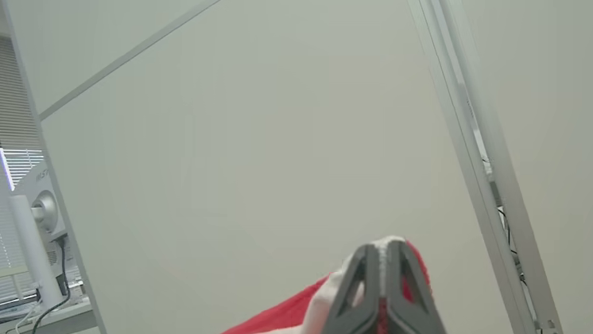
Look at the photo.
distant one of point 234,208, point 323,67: point 234,208
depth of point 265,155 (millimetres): 752
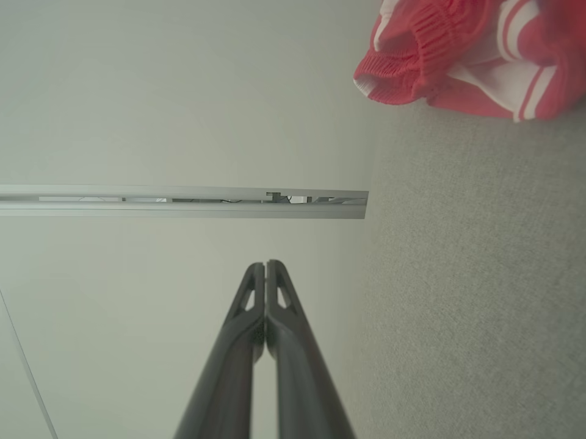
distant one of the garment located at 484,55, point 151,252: point 151,252
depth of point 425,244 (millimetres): 266
